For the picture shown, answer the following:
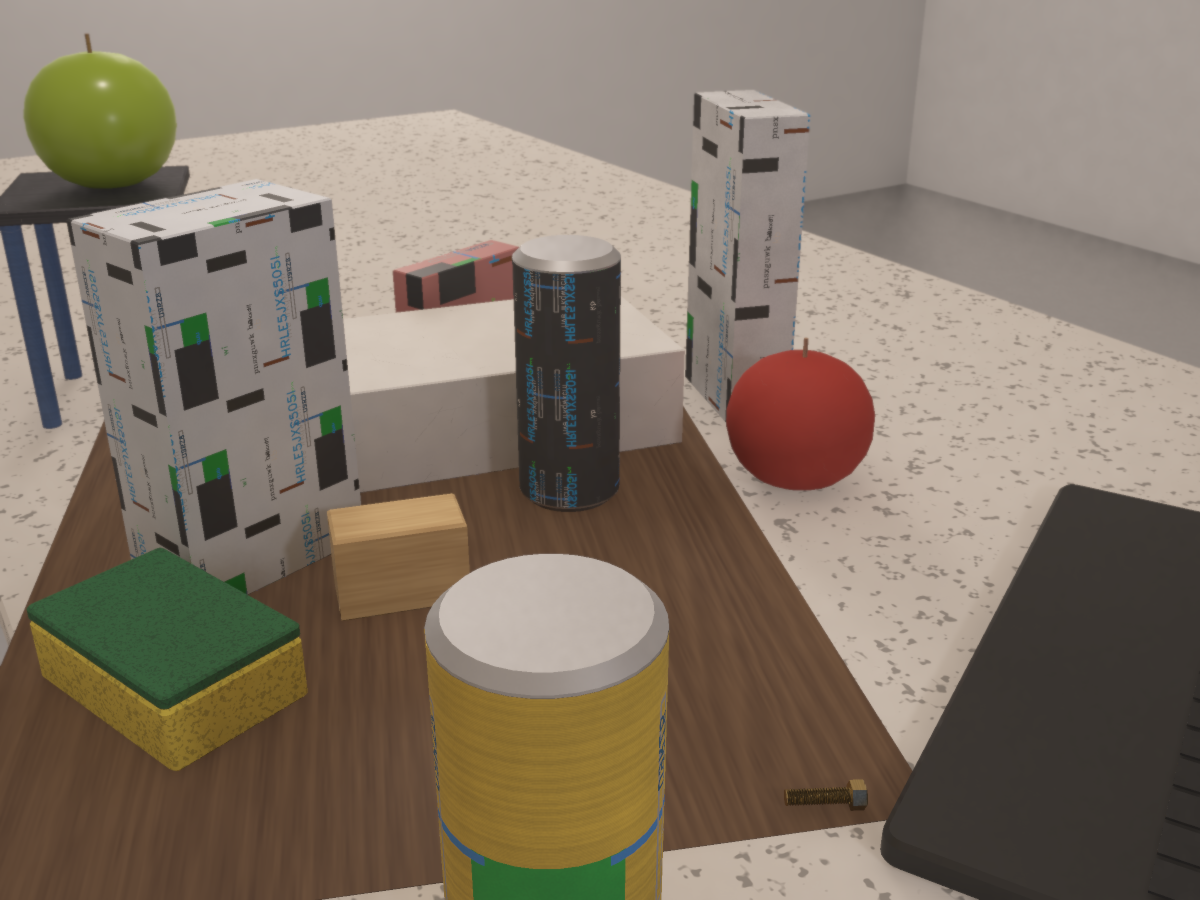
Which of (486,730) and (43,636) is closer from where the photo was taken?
(486,730)

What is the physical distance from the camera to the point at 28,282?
2.269 feet

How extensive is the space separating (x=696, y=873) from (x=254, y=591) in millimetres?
259

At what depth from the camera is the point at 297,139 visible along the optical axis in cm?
148.2

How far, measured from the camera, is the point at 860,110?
4.038 metres

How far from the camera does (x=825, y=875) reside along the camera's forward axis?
1.340 ft

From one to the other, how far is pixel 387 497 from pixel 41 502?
0.594ft

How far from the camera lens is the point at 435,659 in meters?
0.318

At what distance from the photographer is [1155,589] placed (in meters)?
0.546

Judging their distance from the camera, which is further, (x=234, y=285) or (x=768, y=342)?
(x=768, y=342)

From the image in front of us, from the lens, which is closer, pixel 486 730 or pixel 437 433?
pixel 486 730

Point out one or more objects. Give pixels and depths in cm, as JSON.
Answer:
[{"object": "block", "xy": [396, 554], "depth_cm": 53.6}]

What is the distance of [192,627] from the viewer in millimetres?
478

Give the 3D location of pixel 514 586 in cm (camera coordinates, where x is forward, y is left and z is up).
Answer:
(34.1, 2.4, -3.8)

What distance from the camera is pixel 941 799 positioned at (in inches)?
16.70

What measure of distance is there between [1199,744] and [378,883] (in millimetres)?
297

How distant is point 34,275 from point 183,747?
26.60 inches

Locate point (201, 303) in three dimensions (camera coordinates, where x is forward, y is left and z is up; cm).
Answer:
(50.1, 16.2, 6.0)
